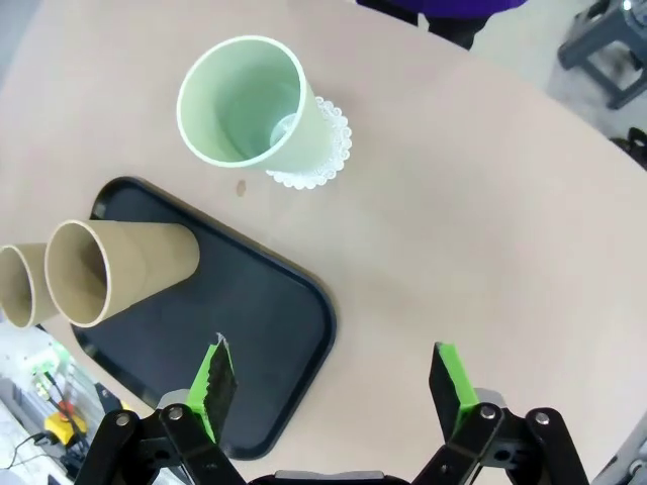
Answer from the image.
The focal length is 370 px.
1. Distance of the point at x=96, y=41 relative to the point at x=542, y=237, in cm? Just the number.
62.1
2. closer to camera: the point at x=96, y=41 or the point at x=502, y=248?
point at x=502, y=248
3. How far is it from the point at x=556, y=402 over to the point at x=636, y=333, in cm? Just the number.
12.8
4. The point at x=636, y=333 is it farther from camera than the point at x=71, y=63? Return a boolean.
false
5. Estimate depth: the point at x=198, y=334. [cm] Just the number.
39.9
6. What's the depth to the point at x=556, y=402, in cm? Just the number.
33.9
